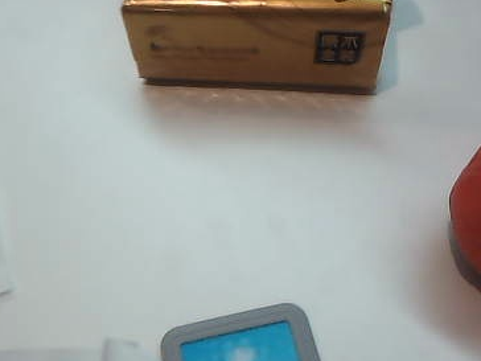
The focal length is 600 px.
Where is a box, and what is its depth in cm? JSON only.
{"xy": [301, 23], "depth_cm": 29.5}
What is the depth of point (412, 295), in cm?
27.2
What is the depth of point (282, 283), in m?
0.281
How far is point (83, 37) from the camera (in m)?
0.379
